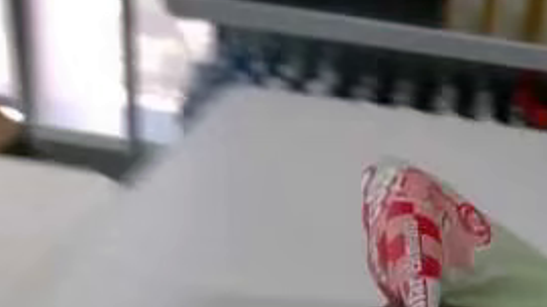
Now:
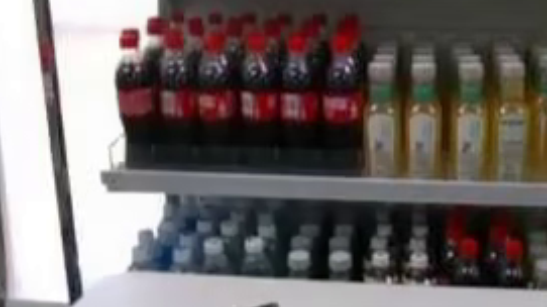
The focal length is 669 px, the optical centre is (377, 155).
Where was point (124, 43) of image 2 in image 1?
out of view
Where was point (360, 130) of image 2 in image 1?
out of view
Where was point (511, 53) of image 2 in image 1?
out of view
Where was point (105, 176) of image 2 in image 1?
out of view
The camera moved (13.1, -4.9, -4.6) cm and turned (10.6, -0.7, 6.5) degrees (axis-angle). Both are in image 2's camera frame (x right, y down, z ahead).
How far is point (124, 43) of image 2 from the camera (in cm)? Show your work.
Same point in image 1: out of view, so can't triangulate
Depth by eye ≈ 113.2 cm
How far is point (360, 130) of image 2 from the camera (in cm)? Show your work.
Same point in image 1: out of view, so can't triangulate
Depth by eye ≈ 112.6 cm
